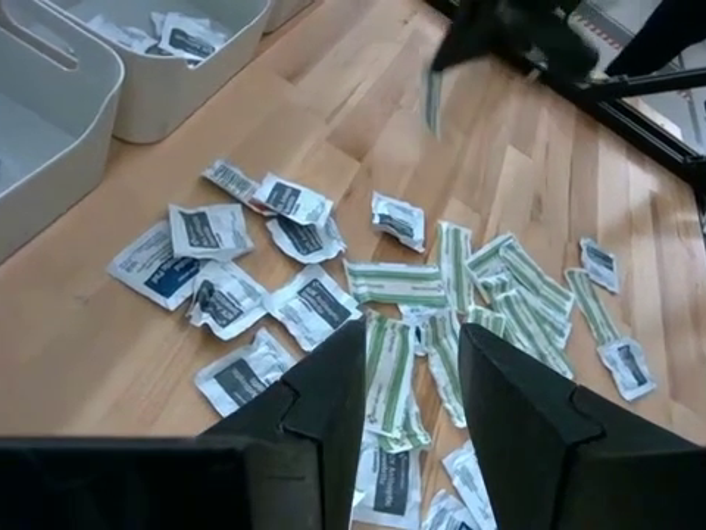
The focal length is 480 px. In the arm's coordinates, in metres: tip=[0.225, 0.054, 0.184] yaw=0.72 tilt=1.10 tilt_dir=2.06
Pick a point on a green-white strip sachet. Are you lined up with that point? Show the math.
Green-white strip sachet: at (406, 284)
Where the gripper would land if it went straight down: (248, 521)
Offset right in the image ≈ 0.091 m
Offset up in the image ≈ 0.172 m
Image right, in the arm's axes = (cos(yaw), sin(yaw)) = (cos(0.72), sin(0.72)) = (0.752, 0.659)
Image up, in the arm's axes = (-sin(yaw), cos(yaw)) = (-0.659, 0.752)
Move = offset right · image right + offset up · image up = 0.091 · (0.752, 0.659) + 0.172 · (-0.659, 0.752) = (-0.045, 0.189) m
New position = tip + move = (0.225, 0.054) + (-0.045, 0.189) = (0.180, 0.243) m
Distance to move = √((-0.045)² + 0.189²) = 0.194 m
Lined up (within 0.02 m)? 0.194 ≥ 0.02, so no
